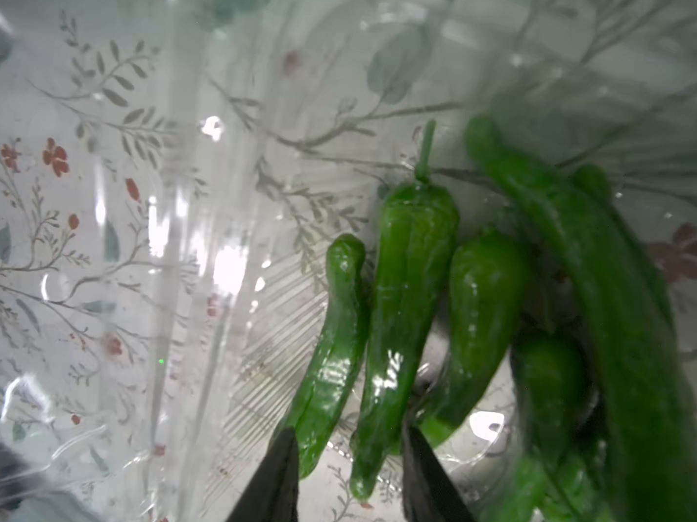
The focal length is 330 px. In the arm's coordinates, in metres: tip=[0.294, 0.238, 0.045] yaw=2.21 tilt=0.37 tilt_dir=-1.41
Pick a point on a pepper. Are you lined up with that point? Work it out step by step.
Pepper: at (424, 259)
Where the gripper would land: (368, 413)
Gap right in the picture ≈ 0.014 m
Gap up in the picture ≈ 0.049 m
Picture right, in the arm's axes = (cos(yaw), sin(yaw)) = (cos(2.21), sin(2.21)) = (-0.597, 0.803)
Picture up, in the arm's axes = (-sin(yaw), cos(yaw)) = (-0.803, -0.597)
Move = gap right × picture right + gap up × picture up = 0.014 × (-0.597, 0.803) + 0.049 × (-0.803, -0.597) = (-0.048, -0.018) m
Goal = tip + move = (0.294, 0.238) + (-0.048, -0.018) = (0.246, 0.220) m
Length of the move = √((-0.048)² + (-0.018)²) = 0.051 m
Lined up (within 0.02 m)? 0.051 ≥ 0.02, so no
